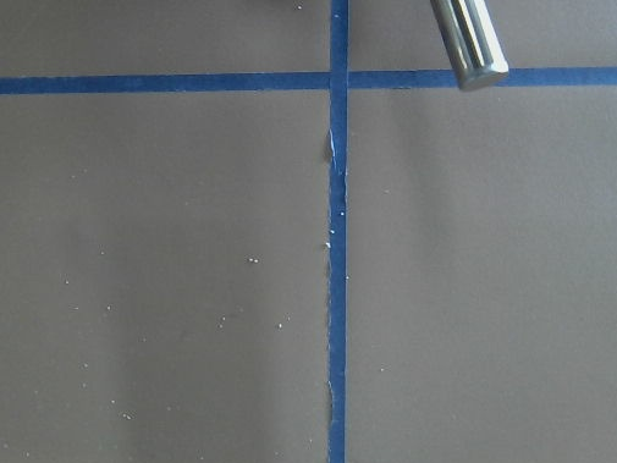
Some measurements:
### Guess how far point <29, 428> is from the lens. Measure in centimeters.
Maybe 35.0 cm.

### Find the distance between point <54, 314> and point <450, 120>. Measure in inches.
Best guess: 10.3 in.

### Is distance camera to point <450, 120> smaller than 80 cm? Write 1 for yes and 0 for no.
1

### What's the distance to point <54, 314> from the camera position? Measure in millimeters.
Roughly 343 mm.

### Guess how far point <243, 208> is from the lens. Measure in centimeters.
Approximately 33.1 cm.

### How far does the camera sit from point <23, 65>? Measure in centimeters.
32.9 cm from the camera.

